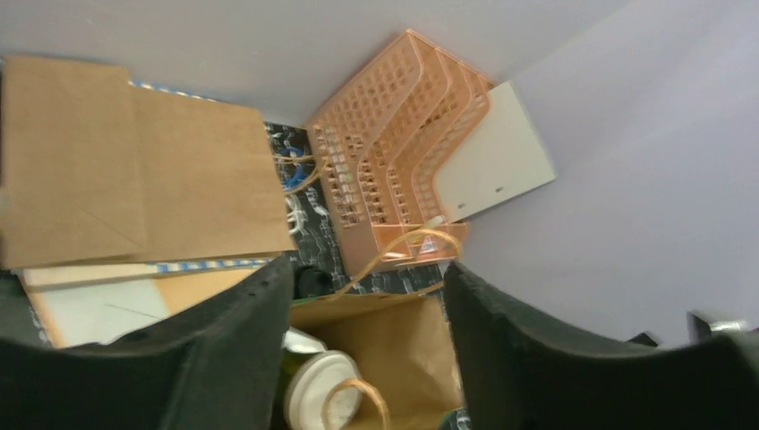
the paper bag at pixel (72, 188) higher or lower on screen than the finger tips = higher
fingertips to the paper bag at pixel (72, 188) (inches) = 15.9
